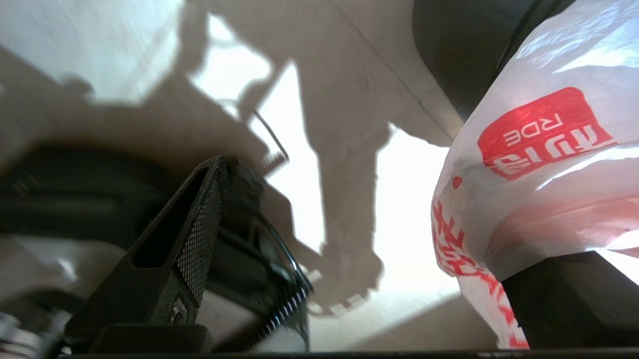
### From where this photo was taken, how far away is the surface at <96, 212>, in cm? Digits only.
28.5

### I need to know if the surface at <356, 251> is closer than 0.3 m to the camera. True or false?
false

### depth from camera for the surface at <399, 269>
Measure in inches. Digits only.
27.3

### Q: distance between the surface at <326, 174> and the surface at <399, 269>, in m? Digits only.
0.305

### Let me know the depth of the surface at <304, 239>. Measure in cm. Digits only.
63.1

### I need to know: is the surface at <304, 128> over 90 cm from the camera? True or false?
false

